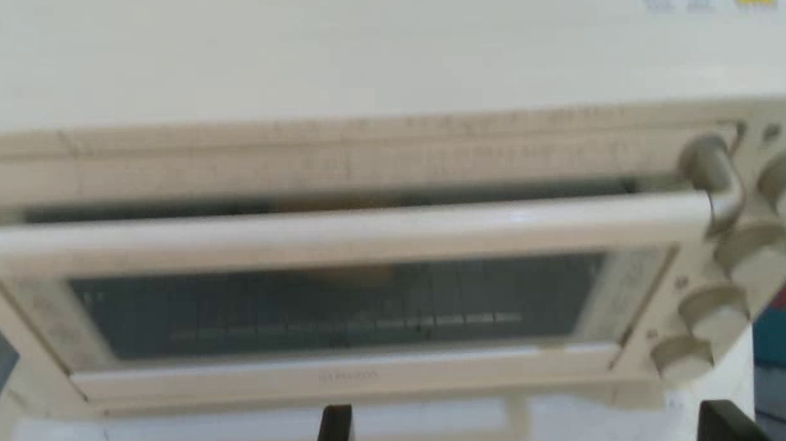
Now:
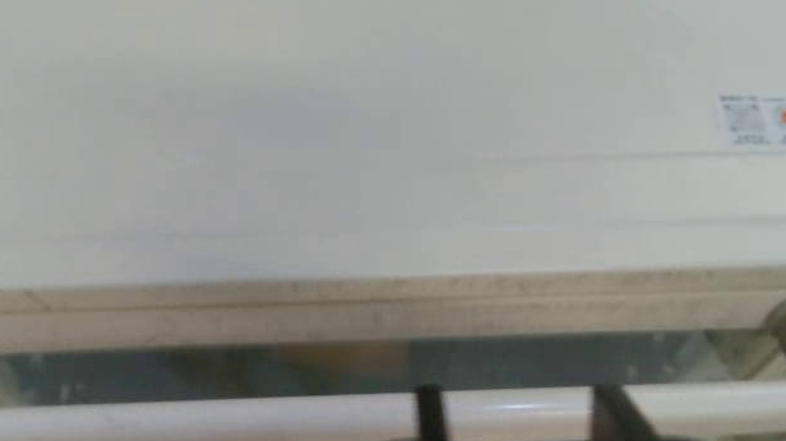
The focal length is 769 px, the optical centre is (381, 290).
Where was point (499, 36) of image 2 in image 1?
out of view
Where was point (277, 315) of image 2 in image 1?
[264, 160]
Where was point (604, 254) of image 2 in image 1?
[533, 96]
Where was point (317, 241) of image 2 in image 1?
[295, 92]
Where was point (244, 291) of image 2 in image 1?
[235, 133]
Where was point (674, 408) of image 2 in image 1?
[591, 213]
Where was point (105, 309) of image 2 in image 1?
[121, 153]
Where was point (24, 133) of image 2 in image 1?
[54, 21]
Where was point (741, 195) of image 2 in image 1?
[650, 50]
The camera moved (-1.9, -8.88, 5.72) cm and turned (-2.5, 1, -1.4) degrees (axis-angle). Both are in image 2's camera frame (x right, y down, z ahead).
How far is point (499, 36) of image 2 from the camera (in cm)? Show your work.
In image 1: out of view, so can't triangulate
Depth by eye ~ 34.8 cm
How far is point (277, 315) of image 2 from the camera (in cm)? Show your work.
In image 1: (264, 160)
Lens distortion: small
Without the rotation = (264, 160) rotated by (2.5, -1, 1.4) degrees = (253, 122)
Disparity in y = 122 - 315 = -193 px
Pixels from centre = 122 - 290 = -168 px
Depth = (focal length * move down - pixels from centre * move ahead) / disparity = (769 * (-8.88) - (-168) * 5.72) / (-193) = (-6828.72 - (-960.96)) / (-193) = -5867.76 / (-193) = 30.4 cm
